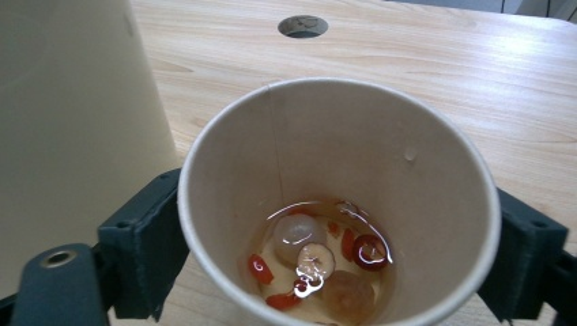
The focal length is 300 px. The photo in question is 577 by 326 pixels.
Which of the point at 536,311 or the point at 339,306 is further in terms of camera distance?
the point at 339,306

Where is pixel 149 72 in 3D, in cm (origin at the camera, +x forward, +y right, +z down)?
(12.1, -5.7, -3.7)

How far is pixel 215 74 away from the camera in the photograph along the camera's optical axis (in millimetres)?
244

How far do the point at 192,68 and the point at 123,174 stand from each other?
164mm

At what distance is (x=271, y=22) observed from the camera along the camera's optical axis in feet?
0.988

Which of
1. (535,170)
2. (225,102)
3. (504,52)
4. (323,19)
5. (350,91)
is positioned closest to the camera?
(350,91)

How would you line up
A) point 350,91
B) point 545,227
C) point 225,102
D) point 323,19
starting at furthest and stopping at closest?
point 323,19 → point 225,102 → point 350,91 → point 545,227

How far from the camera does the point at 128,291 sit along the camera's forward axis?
0.064 meters

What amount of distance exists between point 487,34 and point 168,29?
0.310m

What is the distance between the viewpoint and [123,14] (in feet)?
0.321

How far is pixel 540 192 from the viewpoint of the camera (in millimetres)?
161

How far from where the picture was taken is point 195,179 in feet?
0.233

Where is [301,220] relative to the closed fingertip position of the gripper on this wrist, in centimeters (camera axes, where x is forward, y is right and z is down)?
(0.5, -0.3, 1.6)

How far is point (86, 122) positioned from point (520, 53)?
0.314m

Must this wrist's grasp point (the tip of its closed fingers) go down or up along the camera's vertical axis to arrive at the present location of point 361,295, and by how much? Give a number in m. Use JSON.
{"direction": "down", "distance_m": 0.037}

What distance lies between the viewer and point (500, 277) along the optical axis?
67 mm

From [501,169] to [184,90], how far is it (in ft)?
0.734

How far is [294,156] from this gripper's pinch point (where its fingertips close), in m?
0.015

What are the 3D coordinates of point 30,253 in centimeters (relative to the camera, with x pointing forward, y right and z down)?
(9.5, -8.3, 2.9)

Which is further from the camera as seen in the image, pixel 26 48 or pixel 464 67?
pixel 464 67

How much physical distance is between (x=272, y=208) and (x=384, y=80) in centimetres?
16.0

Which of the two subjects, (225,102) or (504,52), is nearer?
(225,102)

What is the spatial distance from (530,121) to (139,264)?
0.241m

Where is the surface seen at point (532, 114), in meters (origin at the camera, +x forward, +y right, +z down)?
(0.200, 0.167, -0.033)

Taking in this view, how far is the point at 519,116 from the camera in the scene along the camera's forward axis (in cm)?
20.0

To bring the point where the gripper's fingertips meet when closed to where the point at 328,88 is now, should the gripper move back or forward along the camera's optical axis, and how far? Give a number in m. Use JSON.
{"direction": "back", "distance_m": 0.027}

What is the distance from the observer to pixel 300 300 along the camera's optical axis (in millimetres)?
98
